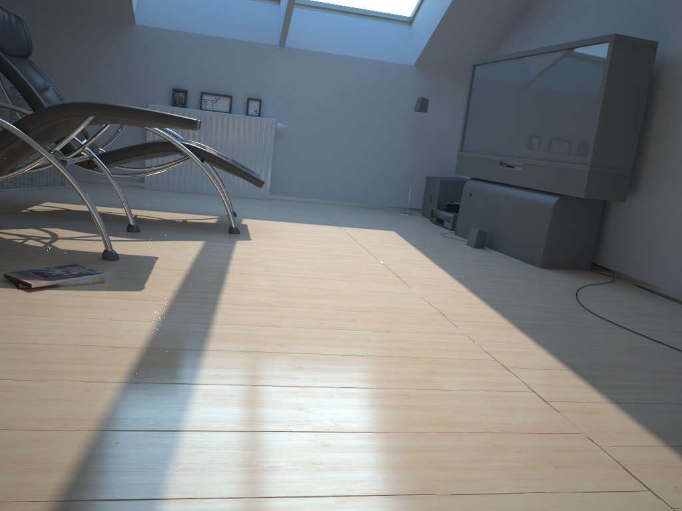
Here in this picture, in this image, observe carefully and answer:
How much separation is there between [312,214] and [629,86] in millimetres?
2696

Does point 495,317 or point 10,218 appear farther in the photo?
point 10,218

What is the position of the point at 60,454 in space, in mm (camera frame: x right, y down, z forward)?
(-556, 394, 1170)

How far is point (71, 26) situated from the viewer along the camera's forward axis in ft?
17.6

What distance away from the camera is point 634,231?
3.70 m

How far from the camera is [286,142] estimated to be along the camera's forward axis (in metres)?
5.97

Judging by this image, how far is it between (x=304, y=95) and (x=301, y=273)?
3.42 m

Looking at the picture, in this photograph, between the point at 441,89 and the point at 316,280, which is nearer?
the point at 316,280

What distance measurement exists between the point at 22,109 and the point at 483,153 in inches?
128

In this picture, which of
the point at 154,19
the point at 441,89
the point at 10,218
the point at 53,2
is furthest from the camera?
the point at 441,89

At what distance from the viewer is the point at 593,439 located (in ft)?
4.93

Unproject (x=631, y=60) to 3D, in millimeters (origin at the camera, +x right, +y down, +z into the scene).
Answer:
(1695, -1140, 3444)

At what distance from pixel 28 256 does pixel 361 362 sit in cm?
171

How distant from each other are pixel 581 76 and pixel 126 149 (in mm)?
2850

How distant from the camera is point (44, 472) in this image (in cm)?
111

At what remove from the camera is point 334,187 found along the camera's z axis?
6.16 metres

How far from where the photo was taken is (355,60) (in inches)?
234

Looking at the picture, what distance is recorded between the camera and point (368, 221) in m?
5.22

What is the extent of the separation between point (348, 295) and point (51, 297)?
1.19 meters

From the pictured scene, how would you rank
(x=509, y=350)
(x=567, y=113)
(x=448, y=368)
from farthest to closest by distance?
(x=567, y=113) → (x=509, y=350) → (x=448, y=368)

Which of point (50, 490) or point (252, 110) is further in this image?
point (252, 110)

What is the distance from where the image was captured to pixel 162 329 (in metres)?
1.93

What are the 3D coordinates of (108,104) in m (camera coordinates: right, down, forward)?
(-1.06, -0.69, 2.69)
